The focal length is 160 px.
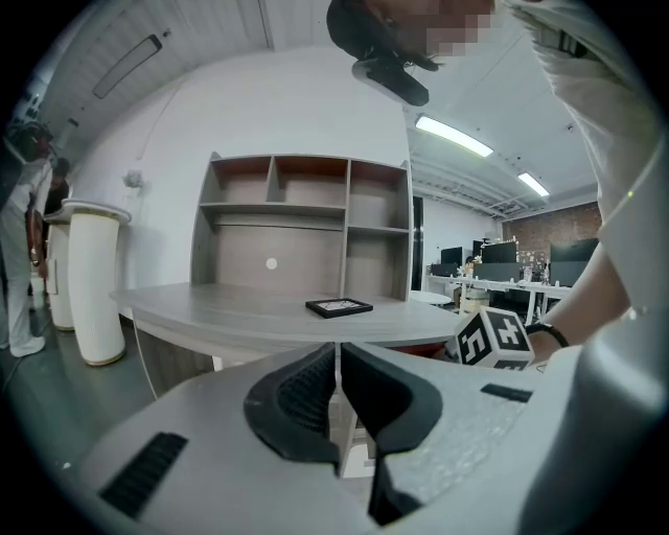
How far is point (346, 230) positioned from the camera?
1.856 feet

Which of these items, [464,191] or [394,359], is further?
[464,191]

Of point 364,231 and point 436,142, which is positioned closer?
point 364,231

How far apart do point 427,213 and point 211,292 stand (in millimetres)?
4338

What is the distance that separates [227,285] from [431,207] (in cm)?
442.1

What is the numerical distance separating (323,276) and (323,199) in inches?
14.06

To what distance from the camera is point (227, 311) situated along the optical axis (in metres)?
0.317

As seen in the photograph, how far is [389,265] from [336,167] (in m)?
0.507

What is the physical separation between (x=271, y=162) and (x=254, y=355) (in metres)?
0.661

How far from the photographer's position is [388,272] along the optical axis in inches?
28.35

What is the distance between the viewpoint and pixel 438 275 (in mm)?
3042

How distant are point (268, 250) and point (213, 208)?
0.306 m

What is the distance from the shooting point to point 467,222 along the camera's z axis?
3608mm

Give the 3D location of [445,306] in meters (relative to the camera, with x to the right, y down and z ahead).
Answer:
(2.686, 0.994, 3.361)

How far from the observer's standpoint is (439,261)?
140.20 inches

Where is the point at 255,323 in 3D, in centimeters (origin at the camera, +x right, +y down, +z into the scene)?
(-15.7, 11.2, 27.8)

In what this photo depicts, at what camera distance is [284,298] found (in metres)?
0.513

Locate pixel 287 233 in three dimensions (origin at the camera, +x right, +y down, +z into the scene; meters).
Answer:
(-0.216, -0.147, 0.681)

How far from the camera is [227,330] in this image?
22.9 centimetres

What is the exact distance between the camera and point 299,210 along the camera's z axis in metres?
0.603

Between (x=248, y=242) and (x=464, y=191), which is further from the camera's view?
(x=464, y=191)

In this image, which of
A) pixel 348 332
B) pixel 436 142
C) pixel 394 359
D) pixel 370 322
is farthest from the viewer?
pixel 436 142

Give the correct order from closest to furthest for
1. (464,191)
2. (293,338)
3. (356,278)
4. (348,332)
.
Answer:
(293,338) < (348,332) < (356,278) < (464,191)
